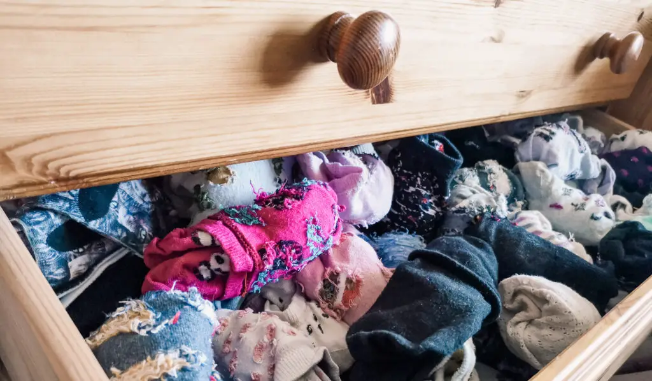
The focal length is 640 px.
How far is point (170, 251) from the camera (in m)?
0.35
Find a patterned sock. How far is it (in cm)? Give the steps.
Position in the image: (419, 185)
Edges: (405, 229), (436, 134)
Apparent span = √((436 - 405)² + (229 - 134)²) = 100 px
Physical span ≈ 7.5 cm
Distance from the camera = focal length × physical span / apparent span = 640 × 7.5 / 100 = 48.0 cm
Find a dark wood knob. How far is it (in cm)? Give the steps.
Position in the image: (361, 46)
Edges: (326, 23), (391, 67)
Apparent span = √((391 - 326)² + (67 - 23)²) = 78 px
Physical span ≈ 3.8 cm
Distance from the camera = focal length × physical span / apparent span = 640 × 3.8 / 78 = 31.2 cm
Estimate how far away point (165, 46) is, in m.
0.29
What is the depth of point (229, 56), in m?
0.31
